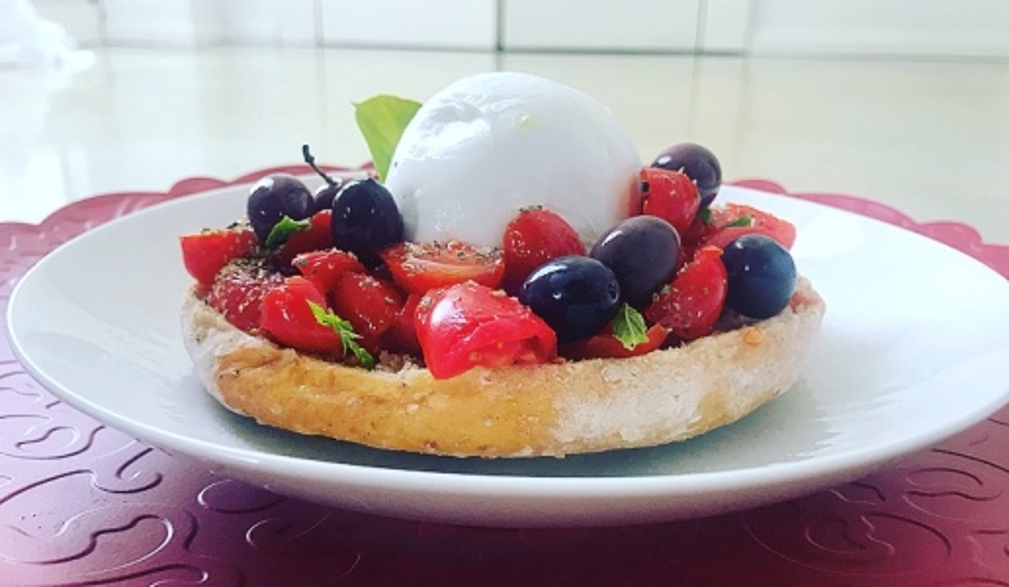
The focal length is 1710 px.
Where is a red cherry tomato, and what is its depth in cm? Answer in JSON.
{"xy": [480, 331], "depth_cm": 30.4}
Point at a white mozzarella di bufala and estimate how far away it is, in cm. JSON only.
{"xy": [511, 161], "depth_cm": 35.9}
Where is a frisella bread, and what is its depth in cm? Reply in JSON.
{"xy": [499, 292], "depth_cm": 31.8}
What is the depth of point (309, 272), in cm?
33.7
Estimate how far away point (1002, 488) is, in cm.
31.3
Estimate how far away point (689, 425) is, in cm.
32.2
